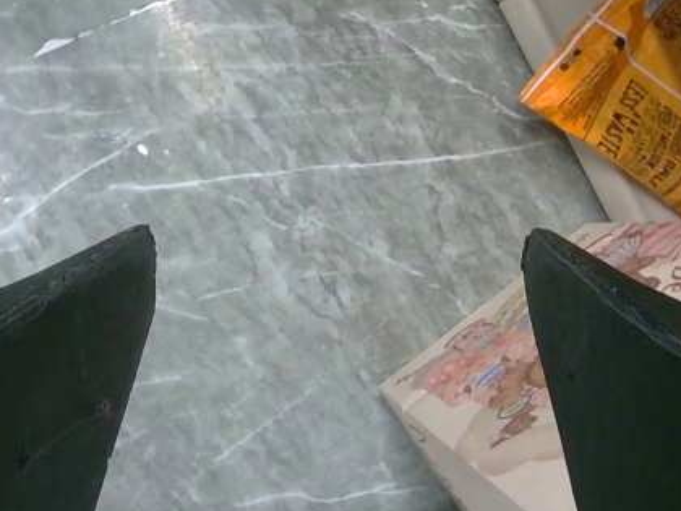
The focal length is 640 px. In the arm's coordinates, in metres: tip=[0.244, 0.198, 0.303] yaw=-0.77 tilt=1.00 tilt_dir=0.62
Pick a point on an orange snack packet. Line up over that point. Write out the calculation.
Orange snack packet: pixel (644, 81)
Spot straight below the gripper: (244, 233)
Offset right in the picture ≈ 0.282 m
Offset up in the picture ≈ 0.109 m
Picture right, in the arm's axes = (cos(yaw), sin(yaw)) = (cos(-0.77), sin(-0.77)) = (0.718, -0.696)
Picture up, in the arm's axes = (-sin(yaw), cos(yaw)) = (0.696, 0.718)
Move = offset right × picture right + offset up × picture up = 0.282 × (0.718, -0.696) + 0.109 × (0.696, 0.718) = (0.278, -0.118) m
Target = tip + move = (0.244, 0.198) + (0.278, -0.118) = (0.522, 0.080) m
Length of the move = √(0.278² + (-0.118)²) = 0.302 m
Lined up before moving (within 0.02 m)? 0.302 ≥ 0.02, so no
